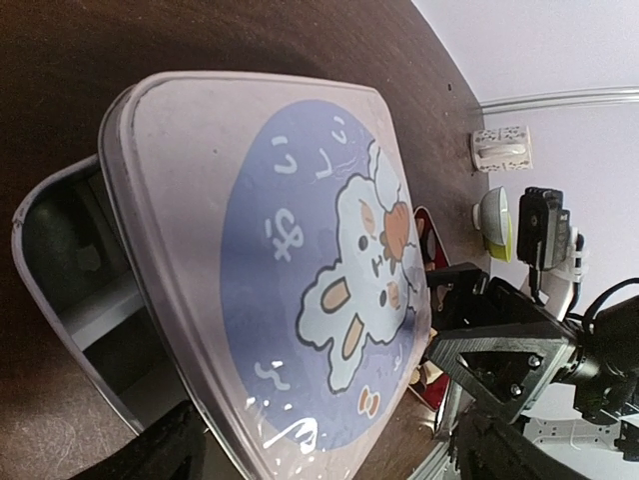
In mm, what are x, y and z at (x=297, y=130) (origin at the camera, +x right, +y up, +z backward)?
(-12, 47, -127)

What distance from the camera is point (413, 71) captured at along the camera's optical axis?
39.1 centimetres

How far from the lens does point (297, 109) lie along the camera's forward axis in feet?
0.42

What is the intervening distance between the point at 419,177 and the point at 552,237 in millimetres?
217

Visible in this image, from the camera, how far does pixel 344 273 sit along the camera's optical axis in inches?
5.82

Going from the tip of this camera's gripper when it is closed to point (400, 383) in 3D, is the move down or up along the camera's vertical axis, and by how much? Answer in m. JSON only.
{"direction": "down", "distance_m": 0.028}

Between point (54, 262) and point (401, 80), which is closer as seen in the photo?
point (54, 262)

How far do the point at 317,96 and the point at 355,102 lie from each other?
37 mm

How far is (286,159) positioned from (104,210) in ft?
0.27

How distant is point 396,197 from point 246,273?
127mm

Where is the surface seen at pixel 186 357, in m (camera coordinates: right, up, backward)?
(-0.039, -0.030, -0.084)

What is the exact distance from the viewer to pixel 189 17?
0.15 metres

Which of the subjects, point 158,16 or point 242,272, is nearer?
point 242,272

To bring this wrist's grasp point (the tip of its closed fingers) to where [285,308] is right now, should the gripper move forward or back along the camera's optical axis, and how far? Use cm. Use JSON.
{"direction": "forward", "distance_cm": 2.2}

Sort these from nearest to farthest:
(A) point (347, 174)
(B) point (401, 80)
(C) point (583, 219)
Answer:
(A) point (347, 174), (B) point (401, 80), (C) point (583, 219)

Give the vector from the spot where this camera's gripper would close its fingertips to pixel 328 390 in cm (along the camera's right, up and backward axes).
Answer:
(-0.1, -0.5, -3.8)

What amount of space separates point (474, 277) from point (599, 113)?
0.77 metres

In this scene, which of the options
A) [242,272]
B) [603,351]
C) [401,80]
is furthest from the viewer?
[401,80]

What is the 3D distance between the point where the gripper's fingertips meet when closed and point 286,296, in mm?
46

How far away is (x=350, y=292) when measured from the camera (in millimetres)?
151

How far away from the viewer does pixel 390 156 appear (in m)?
0.20

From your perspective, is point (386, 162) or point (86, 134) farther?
point (386, 162)

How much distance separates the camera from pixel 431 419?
44.1 centimetres

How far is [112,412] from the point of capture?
0.12 meters

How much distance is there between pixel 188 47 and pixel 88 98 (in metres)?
0.07

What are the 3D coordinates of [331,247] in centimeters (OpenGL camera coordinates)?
(0.2, 0.1, -14.2)

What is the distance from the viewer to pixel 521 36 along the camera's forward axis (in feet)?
1.60
